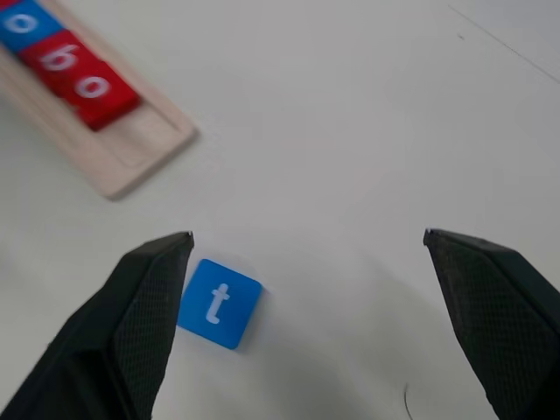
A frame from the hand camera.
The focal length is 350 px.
> Range to the spot at pixel (499, 268)? Use mm. No need to be exact. Number only.
71
> What's the range from the camera to the spot at pixel (132, 287)? Use mm. No need to be exact. Number only.
66
> Which has the larger distance to the camera, the spot at pixel (324, 338) or the spot at pixel (182, 143)?
spot at pixel (182, 143)
> Quick check: how far is the spot at pixel (132, 287) from the spot at pixel (74, 80)? Use mm. No need to be exact. Number only.
175
> Which one is more distant from the lens: the spot at pixel (74, 80) or the spot at pixel (461, 296)?
spot at pixel (74, 80)
> What is the depth value of the spot at pixel (170, 146)? Use mm. No need to be exact. Number only.
195
> Calculate the distance from the spot at pixel (182, 143) to the spot at pixel (461, 296). Use mm. No need to be exact. Number only.
161
